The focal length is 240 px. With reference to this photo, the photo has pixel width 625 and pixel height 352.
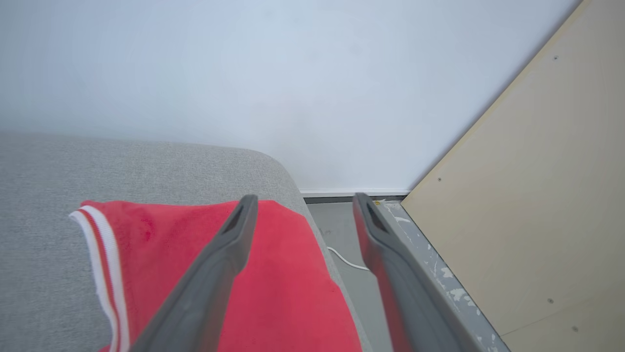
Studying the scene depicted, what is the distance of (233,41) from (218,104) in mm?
128

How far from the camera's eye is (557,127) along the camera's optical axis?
2.270 ft

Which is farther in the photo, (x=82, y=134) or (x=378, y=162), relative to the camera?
(x=378, y=162)

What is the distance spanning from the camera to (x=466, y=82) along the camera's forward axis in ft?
2.349

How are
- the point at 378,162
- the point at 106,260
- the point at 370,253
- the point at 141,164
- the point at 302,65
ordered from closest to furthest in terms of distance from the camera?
the point at 370,253, the point at 106,260, the point at 141,164, the point at 302,65, the point at 378,162

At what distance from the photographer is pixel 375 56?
0.548m

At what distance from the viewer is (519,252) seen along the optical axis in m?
0.796

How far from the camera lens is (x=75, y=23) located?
0.331 m

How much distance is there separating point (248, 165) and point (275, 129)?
8.50 inches

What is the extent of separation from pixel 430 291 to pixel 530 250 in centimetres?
100.1

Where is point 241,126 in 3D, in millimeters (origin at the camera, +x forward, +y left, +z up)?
(558, 166, 159)

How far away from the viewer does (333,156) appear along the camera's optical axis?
74.9 centimetres

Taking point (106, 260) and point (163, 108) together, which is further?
point (163, 108)

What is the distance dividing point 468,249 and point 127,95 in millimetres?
1064

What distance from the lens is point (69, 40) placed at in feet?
1.119

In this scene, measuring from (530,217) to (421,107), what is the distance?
1.724 feet

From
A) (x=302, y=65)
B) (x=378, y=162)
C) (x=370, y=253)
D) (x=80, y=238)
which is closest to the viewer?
(x=370, y=253)

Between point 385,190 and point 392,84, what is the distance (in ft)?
1.555

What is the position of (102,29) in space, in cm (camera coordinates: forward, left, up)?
(34.9, 32.2, 25.3)

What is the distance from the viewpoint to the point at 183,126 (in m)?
0.508

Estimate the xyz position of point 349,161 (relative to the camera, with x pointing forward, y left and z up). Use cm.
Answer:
(79.1, -12.1, 11.1)

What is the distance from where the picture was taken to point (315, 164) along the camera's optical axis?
74.5 centimetres
